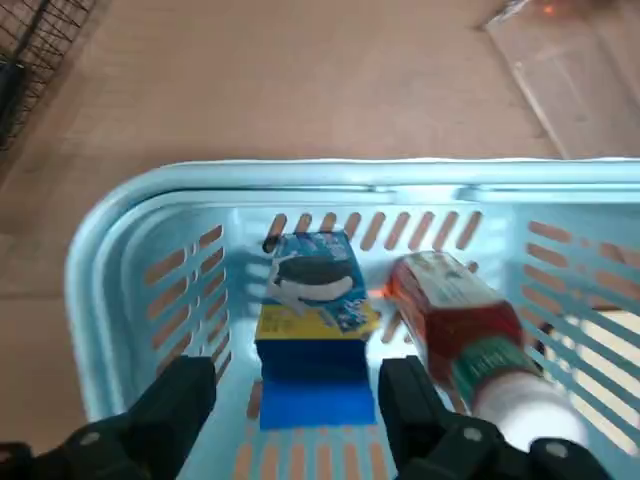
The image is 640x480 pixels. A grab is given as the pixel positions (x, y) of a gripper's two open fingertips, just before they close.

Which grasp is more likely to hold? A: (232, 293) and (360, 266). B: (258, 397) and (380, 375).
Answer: B

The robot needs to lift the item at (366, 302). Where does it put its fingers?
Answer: [[244, 347], [383, 336]]

